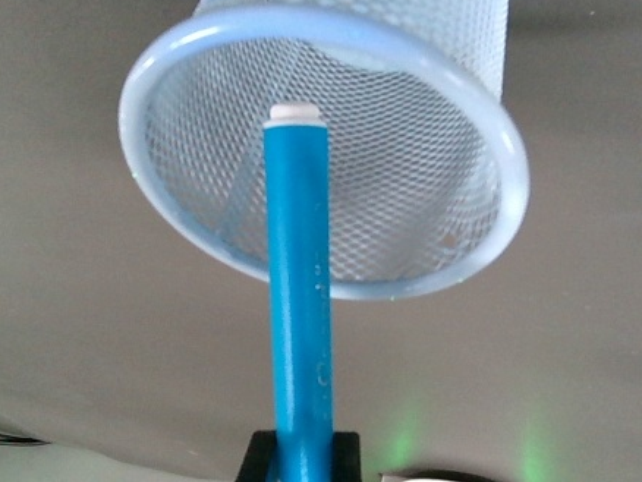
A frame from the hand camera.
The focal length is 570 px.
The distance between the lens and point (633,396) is 36.7 centimeters.
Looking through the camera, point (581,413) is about 40.8 centimeters away.
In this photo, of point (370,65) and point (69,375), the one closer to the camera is point (370,65).
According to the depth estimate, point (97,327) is 49.4 centimeters from the camera.
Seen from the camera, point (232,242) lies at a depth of 15.3 centimeters.
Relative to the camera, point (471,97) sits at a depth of 9.1 centimeters.
